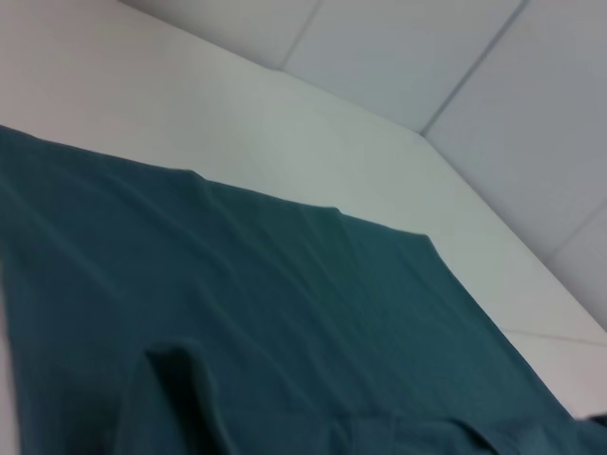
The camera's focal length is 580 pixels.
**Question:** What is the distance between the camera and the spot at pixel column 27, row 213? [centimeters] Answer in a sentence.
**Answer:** Judging by eye, the spot at pixel column 27, row 213 is 37.4 centimetres from the camera.

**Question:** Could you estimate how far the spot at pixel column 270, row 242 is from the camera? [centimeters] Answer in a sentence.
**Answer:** The estimated depth of the spot at pixel column 270, row 242 from the camera is 51.6 centimetres.

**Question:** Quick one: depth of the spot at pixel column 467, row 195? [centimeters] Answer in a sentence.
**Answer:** The camera depth at the spot at pixel column 467, row 195 is 103.6 centimetres.

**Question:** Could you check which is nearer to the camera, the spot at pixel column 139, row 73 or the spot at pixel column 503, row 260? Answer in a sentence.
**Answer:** Between the spot at pixel column 503, row 260 and the spot at pixel column 139, row 73, the nearer to the camera turns out to be the spot at pixel column 139, row 73.

